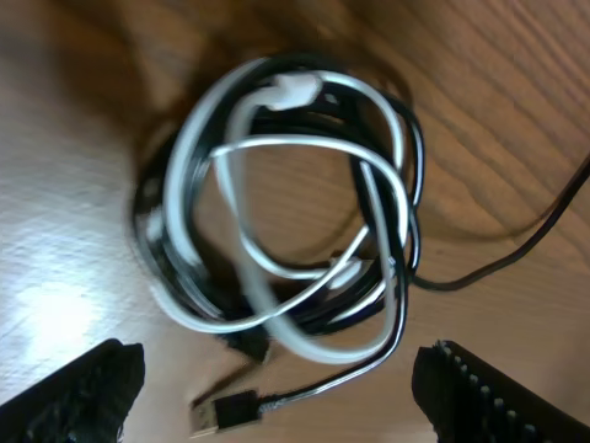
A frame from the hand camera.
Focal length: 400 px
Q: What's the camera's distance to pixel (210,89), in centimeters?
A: 12.8 centimetres
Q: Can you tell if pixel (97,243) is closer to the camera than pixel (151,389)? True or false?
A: true
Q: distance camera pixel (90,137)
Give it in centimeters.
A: 12.1 centimetres
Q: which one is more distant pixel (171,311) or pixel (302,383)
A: pixel (302,383)
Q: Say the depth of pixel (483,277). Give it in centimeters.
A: 23.8 centimetres
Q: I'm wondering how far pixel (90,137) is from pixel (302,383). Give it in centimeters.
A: 16.1 centimetres
